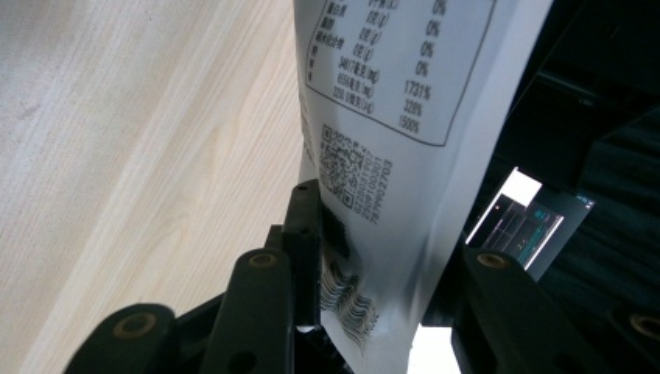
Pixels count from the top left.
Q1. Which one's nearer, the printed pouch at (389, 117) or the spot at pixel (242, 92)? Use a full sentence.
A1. Checking the printed pouch at (389, 117) against the spot at pixel (242, 92), the one with less depth is the printed pouch at (389, 117).

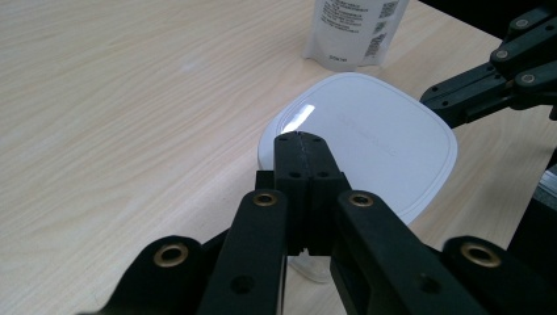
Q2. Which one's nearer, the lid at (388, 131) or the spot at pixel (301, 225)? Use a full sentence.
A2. Checking the lid at (388, 131) against the spot at pixel (301, 225), the one with less depth is the spot at pixel (301, 225).

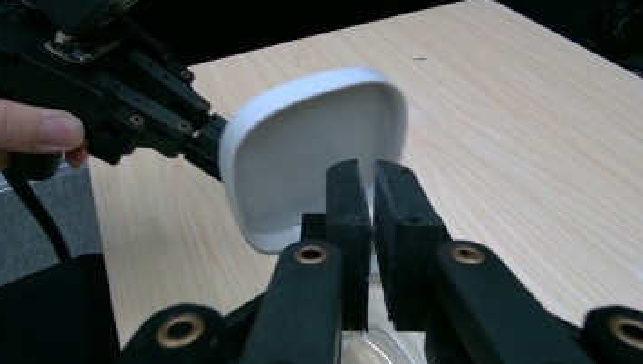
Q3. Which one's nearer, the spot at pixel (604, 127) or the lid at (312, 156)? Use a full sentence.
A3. Checking the spot at pixel (604, 127) against the lid at (312, 156), the one with less depth is the lid at (312, 156).

